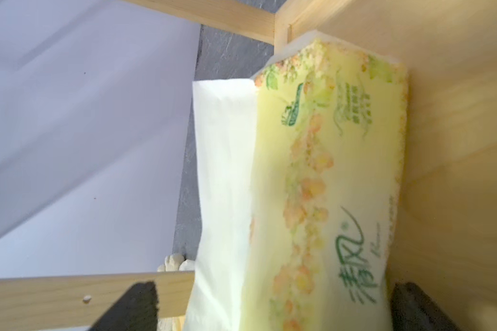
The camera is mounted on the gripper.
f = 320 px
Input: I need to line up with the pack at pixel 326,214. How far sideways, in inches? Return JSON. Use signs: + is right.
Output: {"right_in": 0.6}
